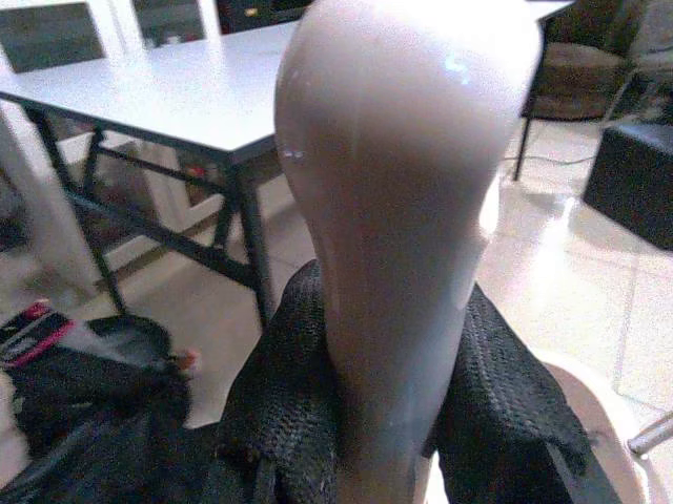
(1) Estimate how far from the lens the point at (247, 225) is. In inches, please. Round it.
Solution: 21 in.
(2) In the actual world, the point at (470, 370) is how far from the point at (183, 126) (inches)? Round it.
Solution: 20 in.
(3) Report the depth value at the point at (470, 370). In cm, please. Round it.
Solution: 6 cm.
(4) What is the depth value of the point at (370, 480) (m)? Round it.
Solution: 0.07 m.
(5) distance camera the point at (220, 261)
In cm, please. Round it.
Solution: 64 cm.
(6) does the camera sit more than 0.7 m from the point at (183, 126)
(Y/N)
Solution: N.
